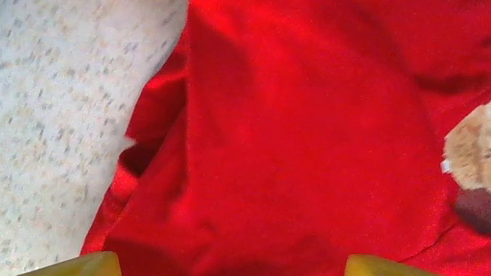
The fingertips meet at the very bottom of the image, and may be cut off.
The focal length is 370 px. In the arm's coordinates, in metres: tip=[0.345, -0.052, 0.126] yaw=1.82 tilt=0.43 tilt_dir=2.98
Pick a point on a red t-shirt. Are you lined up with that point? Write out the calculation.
Red t-shirt: at (348, 32)
Spot straight below the gripper: (200, 194)
Error right in the image ≈ 0.067 m
Error up in the image ≈ 0.075 m
Image right, in the arm's axes = (cos(yaw), sin(yaw)) = (cos(1.82), sin(1.82)) = (-0.247, 0.969)
Image up, in the arm's axes = (-sin(yaw), cos(yaw)) = (-0.969, -0.247)
Move = error right × image right + error up × image up = 0.067 × (-0.247, 0.969) + 0.075 × (-0.969, -0.247) = (-0.089, 0.046) m
Target = tip + move = (0.345, -0.052) + (-0.089, 0.046) = (0.256, -0.006) m
Distance to move = √((-0.089)² + 0.046²) = 0.100 m
Lined up (within 0.02 m)? 0.100 ≥ 0.02, so no
